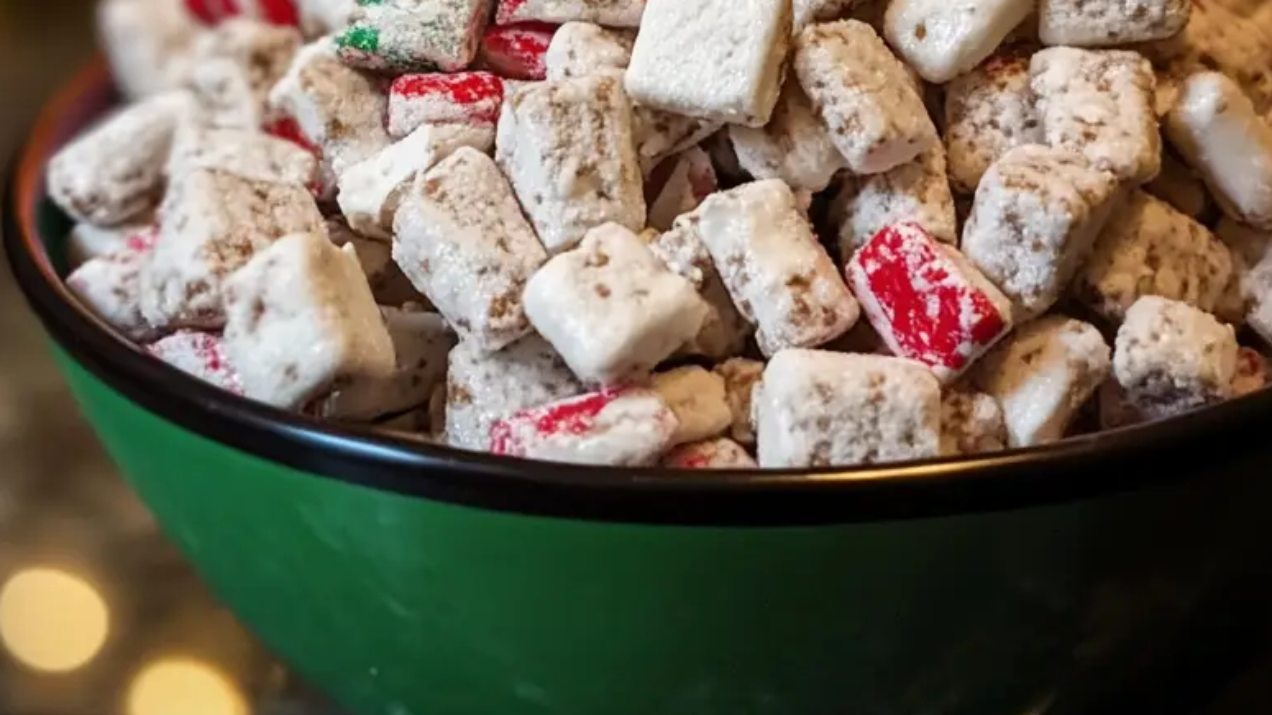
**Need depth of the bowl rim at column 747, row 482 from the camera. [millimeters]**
It's about 384 mm away.

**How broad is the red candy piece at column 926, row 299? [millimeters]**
Maybe 15 mm.

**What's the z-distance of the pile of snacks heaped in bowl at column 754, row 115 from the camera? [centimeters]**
Approximately 42.8 cm.

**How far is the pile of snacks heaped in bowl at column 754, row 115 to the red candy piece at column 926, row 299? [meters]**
The distance is about 0.036 m.

